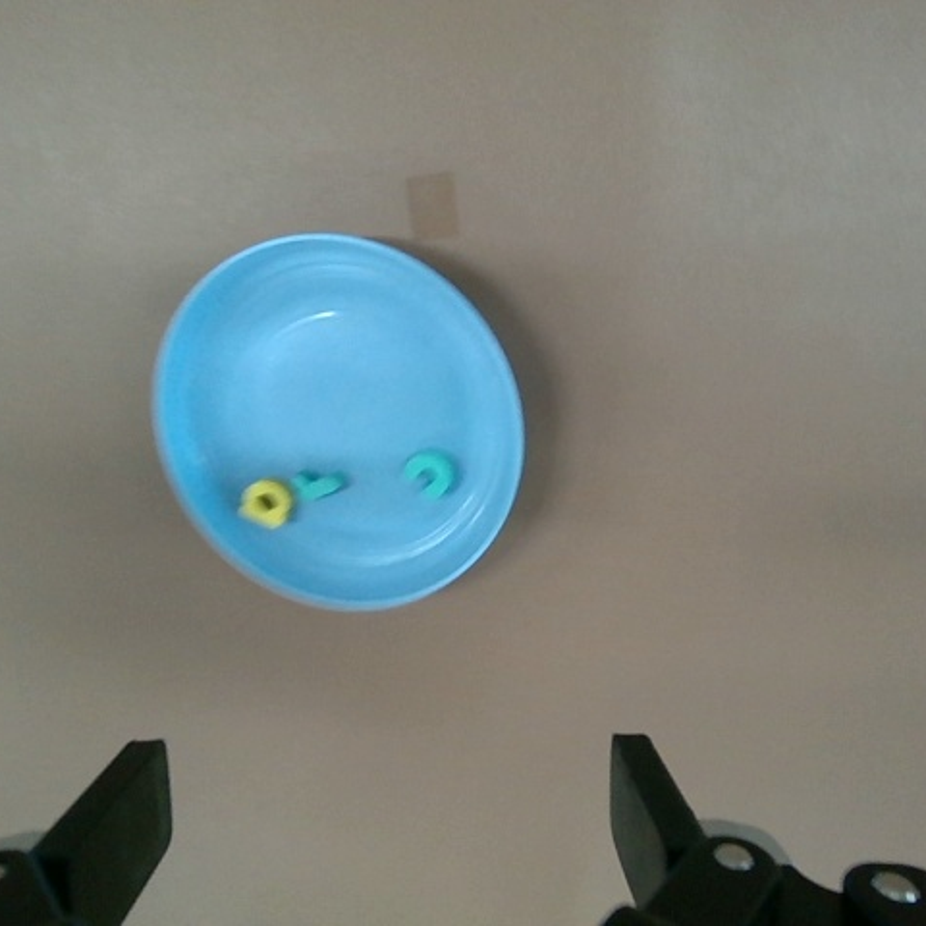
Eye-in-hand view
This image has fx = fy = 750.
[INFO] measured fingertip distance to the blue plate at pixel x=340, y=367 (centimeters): 25.4
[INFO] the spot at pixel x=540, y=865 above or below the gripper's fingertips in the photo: below
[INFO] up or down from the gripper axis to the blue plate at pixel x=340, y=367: up
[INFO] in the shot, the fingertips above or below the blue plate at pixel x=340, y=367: below
